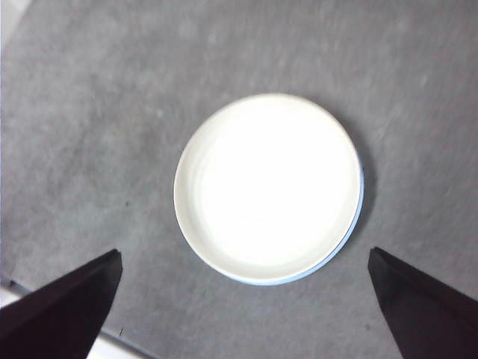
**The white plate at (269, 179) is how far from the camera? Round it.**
38 cm

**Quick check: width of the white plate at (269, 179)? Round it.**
20 cm

